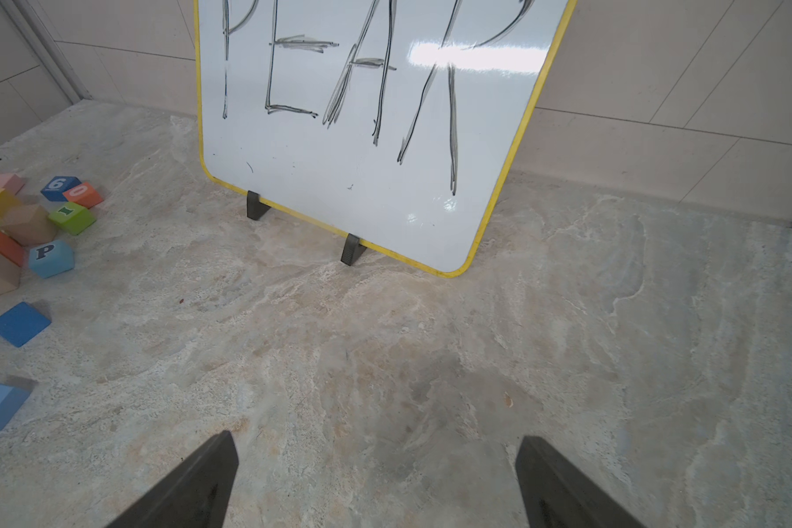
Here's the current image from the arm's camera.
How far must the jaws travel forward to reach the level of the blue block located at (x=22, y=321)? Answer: 16.9 cm
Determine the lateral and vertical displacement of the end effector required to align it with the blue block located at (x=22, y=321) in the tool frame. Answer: left 33.5 cm, then down 6.8 cm
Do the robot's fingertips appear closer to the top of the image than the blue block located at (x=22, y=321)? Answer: no
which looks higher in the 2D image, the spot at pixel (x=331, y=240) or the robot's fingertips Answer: the spot at pixel (x=331, y=240)
